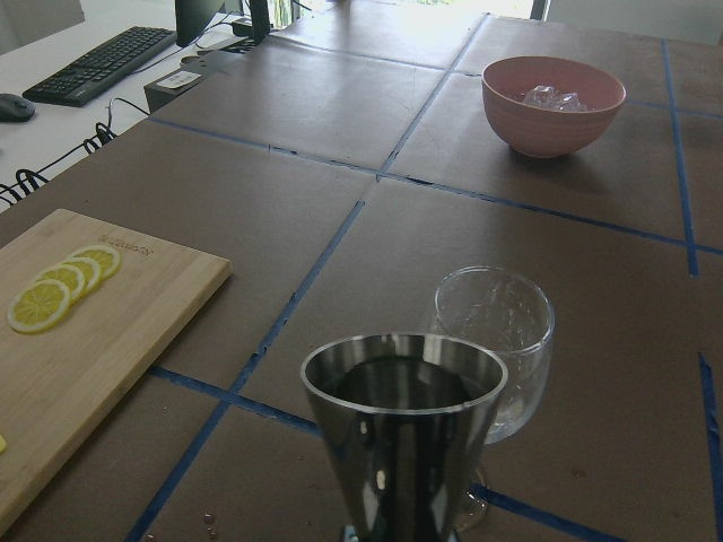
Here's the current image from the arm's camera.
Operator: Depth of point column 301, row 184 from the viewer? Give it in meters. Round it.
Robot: 0.71m
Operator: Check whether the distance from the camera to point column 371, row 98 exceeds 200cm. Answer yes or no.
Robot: no
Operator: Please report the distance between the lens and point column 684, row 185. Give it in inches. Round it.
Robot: 28in
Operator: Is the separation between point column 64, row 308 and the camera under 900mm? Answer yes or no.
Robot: yes
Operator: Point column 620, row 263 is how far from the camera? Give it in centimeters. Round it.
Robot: 60cm
